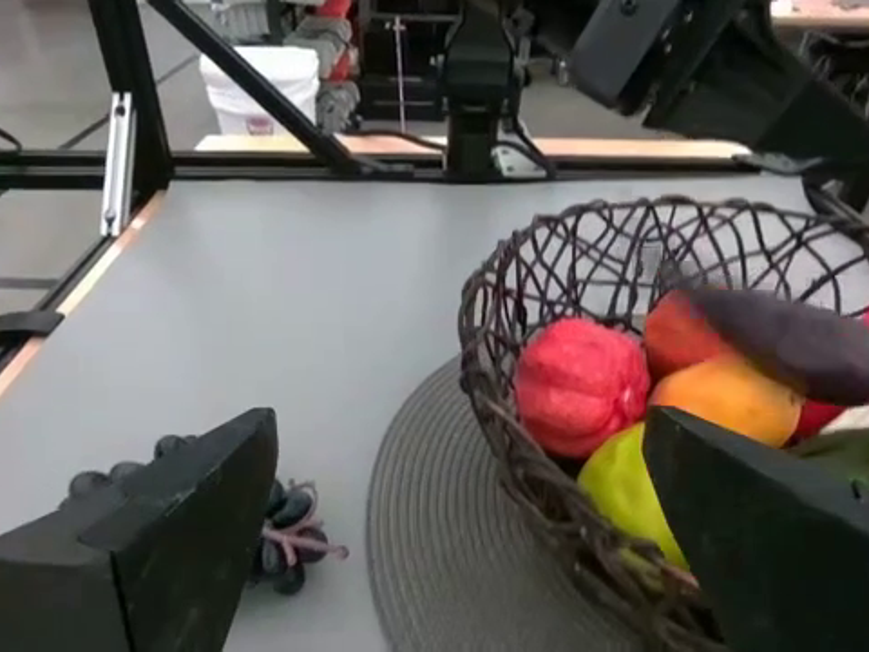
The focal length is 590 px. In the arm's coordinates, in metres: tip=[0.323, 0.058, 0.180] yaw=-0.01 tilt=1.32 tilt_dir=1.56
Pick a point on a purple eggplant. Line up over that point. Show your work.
Purple eggplant: pixel (801, 345)
Spot straight below the gripper: below the picture
Offset right in the picture ≈ 0.176 m
Offset up in the picture ≈ 0.141 m
Picture right, in the arm's axes = (cos(yaw), sin(yaw)) = (cos(-0.01), sin(-0.01)) = (1.000, -0.010)
Picture up, in the arm's axes = (-sin(yaw), cos(yaw)) = (0.010, 1.000)
Move = offset right × picture right + offset up × picture up = 0.176 × (1.000, -0.010) + 0.141 × (0.010, 1.000) = (0.177, 0.139) m
Target = tip + move = (0.323, 0.058) + (0.177, 0.139) = (0.500, 0.197) m
Distance to move = √(0.177² + 0.139²) = 0.225 m
Lined up before the move (within 0.02 m)? 0.225 ≥ 0.02, so no
